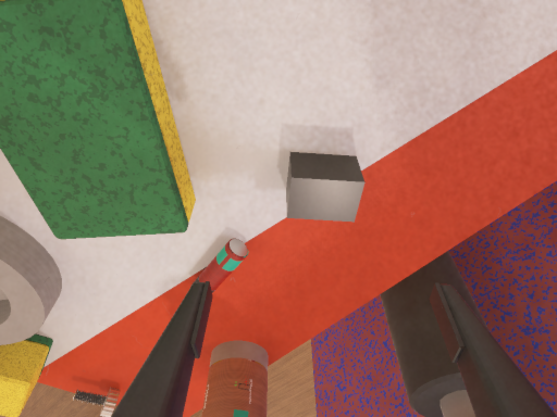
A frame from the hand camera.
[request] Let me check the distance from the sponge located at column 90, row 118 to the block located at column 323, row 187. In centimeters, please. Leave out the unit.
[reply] 10.3
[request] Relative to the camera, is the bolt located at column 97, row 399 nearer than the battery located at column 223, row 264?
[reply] No
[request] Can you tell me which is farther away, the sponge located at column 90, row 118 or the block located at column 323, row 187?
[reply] block
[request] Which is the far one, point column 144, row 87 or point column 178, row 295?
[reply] point column 178, row 295
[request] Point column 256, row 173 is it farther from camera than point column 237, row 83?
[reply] Yes
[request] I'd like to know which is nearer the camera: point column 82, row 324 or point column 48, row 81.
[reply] point column 48, row 81
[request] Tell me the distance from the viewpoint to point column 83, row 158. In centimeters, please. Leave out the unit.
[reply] 15.7
